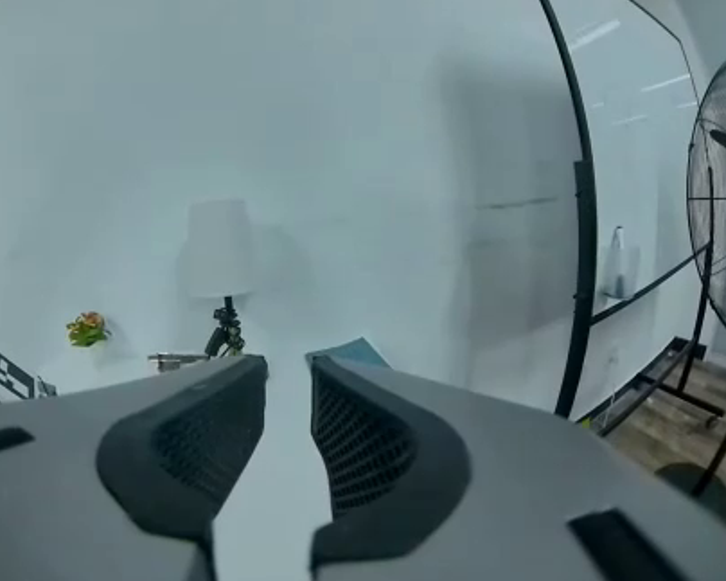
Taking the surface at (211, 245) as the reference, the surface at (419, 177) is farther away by 24 cm.
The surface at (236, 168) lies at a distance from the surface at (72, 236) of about 50 cm.
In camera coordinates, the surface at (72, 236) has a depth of 45 cm.
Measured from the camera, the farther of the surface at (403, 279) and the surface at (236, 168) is the surface at (403, 279).
